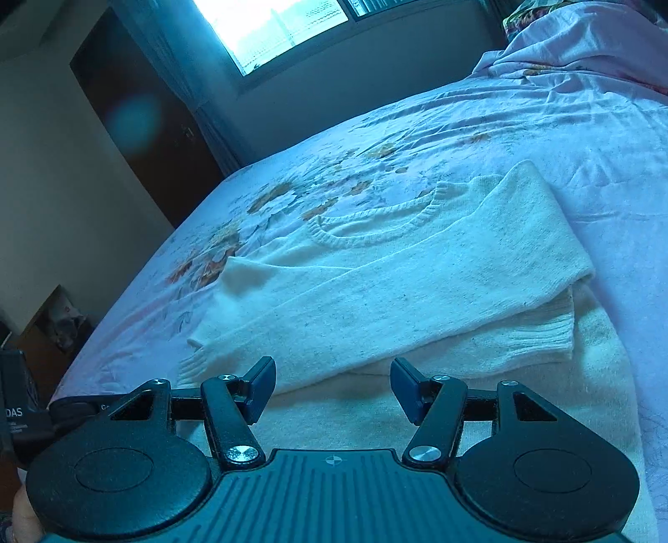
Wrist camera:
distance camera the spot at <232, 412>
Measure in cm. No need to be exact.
around 7 centimeters
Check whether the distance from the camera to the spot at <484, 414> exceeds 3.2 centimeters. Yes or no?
yes
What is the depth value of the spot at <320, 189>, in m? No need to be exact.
around 0.53 meters
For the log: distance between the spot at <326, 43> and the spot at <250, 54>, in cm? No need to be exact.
around 60 centimeters
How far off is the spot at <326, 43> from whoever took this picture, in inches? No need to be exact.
around 55 inches
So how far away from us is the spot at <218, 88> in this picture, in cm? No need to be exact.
around 166 centimeters
